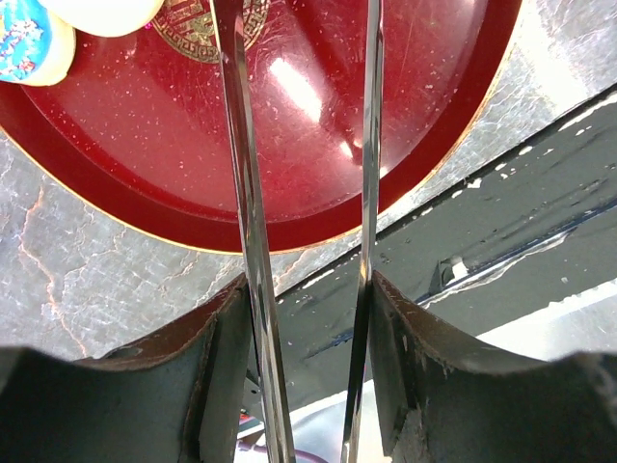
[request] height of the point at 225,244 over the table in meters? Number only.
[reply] 0.022
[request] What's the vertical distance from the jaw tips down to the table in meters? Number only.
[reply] 0.107
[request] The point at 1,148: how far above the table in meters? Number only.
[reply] 0.000
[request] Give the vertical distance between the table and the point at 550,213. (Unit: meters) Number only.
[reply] 0.000
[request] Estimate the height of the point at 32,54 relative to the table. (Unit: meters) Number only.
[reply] 0.036
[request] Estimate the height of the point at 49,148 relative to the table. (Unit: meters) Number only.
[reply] 0.019
